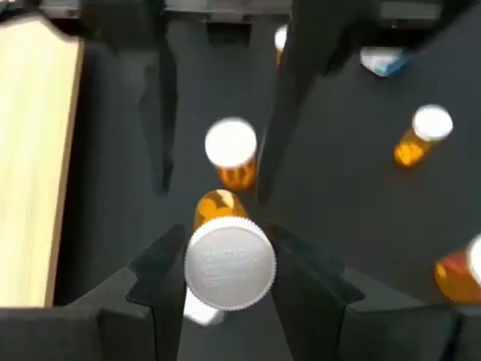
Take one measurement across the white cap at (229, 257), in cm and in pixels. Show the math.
Real span ≈ 2.5 cm
Edge pixels: (229, 217), (229, 310)
Span in pixels = 310 - 217 = 93 px
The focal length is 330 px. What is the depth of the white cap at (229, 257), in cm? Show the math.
Depth = focal length * real span / span in pixels = 330 * 2.5 / 93 = 8.9 cm
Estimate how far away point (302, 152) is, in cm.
33.2
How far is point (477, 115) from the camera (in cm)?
30.7
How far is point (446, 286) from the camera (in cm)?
25.3
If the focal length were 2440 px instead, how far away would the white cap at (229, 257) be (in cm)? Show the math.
Depth = focal length * real span / span in pixels = 2440 * 2.5 / 93 = 65.6 cm
